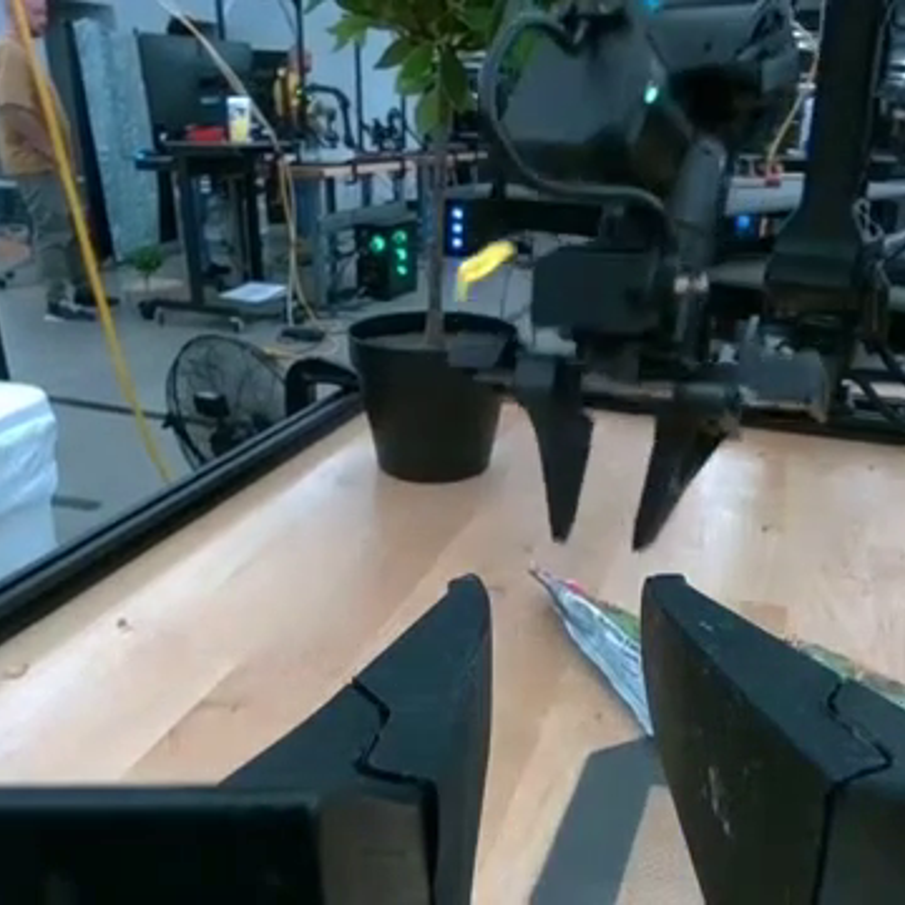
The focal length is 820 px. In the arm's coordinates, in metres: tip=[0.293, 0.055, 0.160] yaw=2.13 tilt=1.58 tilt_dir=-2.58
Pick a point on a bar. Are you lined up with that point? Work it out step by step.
Bar: at (599, 644)
Where the gripper would land if lowered vertically: below the picture
Gap right in the picture: about 0.045 m
Gap up in the picture: about 0.219 m
Picture right, in the arm's axes = (cos(yaw), sin(yaw)) = (cos(2.13), sin(2.13)) = (-0.531, 0.848)
Picture up, in the arm's axes = (-sin(yaw), cos(yaw)) = (-0.848, -0.531)
Move = gap right * picture right + gap up * picture up = 0.045 * (-0.531, 0.848) + 0.219 * (-0.848, -0.531) = (-0.210, -0.078) m
Goal = tip + move = (0.293, 0.055) + (-0.210, -0.078) = (0.083, -0.023) m
Length of the move = sqrt((-0.210)^2 + (-0.078)^2) = 0.224 m
Lined up (within 0.02 m)? 0.224 >= 0.02, so no
